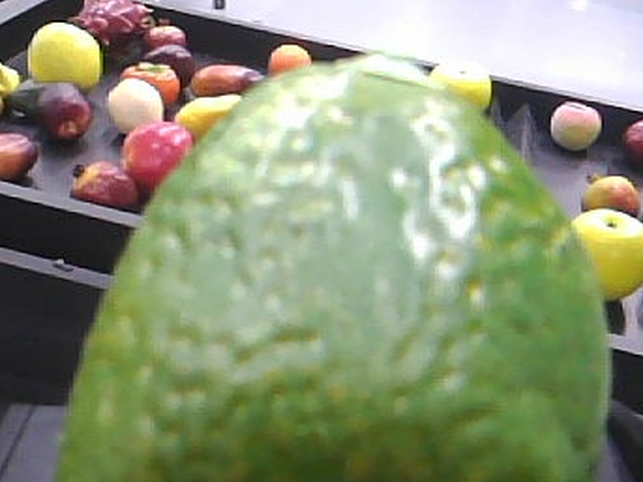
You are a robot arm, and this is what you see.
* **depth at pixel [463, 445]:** 8.3 centimeters
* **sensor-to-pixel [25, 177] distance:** 118.6 centimeters
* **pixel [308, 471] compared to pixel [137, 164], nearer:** pixel [308, 471]
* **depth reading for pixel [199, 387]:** 8.4 centimeters
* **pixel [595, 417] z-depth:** 9.6 centimeters
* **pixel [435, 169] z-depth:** 9.8 centimeters
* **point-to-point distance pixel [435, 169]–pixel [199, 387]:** 3.4 centimeters
